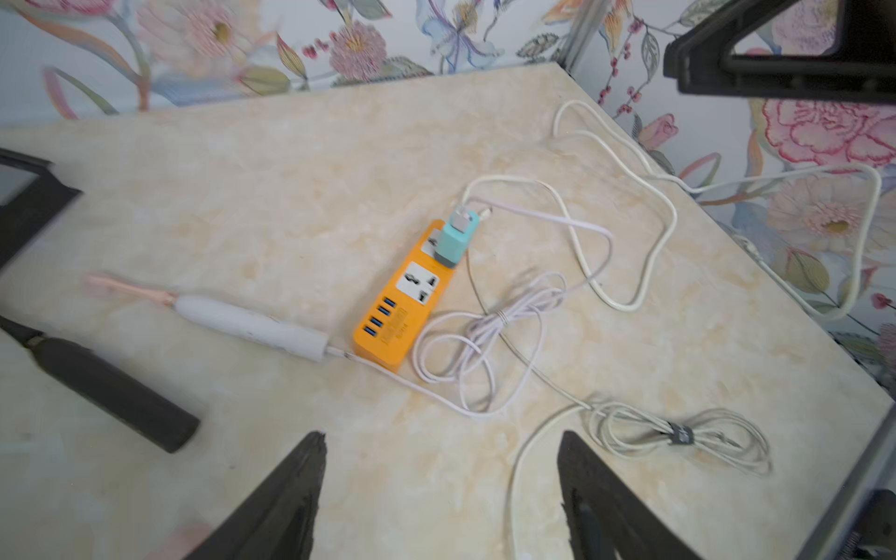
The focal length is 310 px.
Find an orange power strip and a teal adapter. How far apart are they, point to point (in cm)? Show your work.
Orange power strip: at (393, 321), depth ≈ 28.6 cm
Teal adapter: at (458, 228), depth ≈ 29.0 cm
Difference across the image ≈ 10.0 cm
Depth difference = 29.0 - 28.6 = 0.4 cm
Distance = √(difference across the image² + depth difference²) = √(10.0² + 0.4²) = 10.0 cm
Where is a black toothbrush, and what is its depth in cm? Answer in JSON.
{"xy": [160, 421], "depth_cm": 22.7}
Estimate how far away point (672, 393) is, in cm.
33.9
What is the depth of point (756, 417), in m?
0.344
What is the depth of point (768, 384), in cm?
36.7
